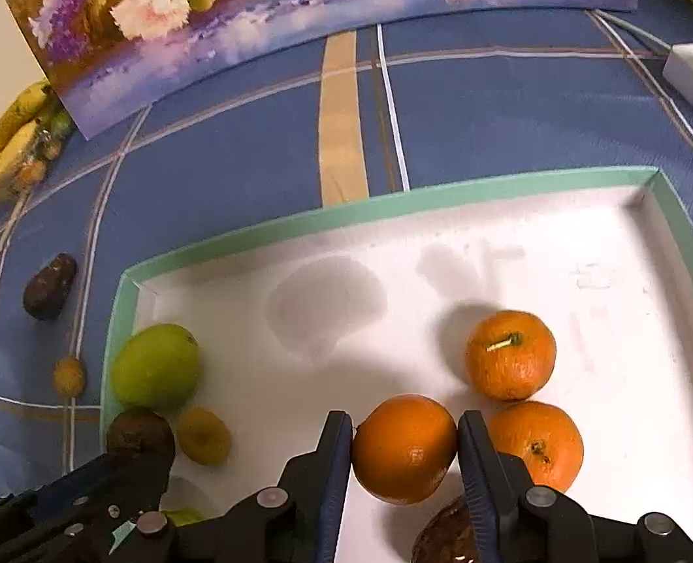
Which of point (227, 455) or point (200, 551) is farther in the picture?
point (227, 455)

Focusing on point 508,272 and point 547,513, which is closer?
point 547,513

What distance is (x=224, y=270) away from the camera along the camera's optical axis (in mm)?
211

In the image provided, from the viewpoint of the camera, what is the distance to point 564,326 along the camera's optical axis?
15.4 cm

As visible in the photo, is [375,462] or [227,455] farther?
[227,455]

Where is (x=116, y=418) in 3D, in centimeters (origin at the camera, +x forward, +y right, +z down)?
(17.1, -12.0, 6.5)

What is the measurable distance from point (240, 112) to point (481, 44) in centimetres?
18.8

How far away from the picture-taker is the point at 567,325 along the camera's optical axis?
0.154m

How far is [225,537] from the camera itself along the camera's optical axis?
0.200 ft

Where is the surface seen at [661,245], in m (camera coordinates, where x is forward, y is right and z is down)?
(0.150, 0.151, -0.021)

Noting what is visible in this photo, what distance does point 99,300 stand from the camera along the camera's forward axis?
9.66 inches

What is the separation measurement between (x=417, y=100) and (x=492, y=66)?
0.066 metres

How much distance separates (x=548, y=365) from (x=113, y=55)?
436mm

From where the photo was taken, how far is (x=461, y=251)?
18.3cm

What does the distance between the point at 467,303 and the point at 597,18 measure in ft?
1.009

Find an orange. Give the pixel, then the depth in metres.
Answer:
(405, 449), 0.097 metres

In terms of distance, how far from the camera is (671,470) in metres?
0.112

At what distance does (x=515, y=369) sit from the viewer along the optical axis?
129 mm
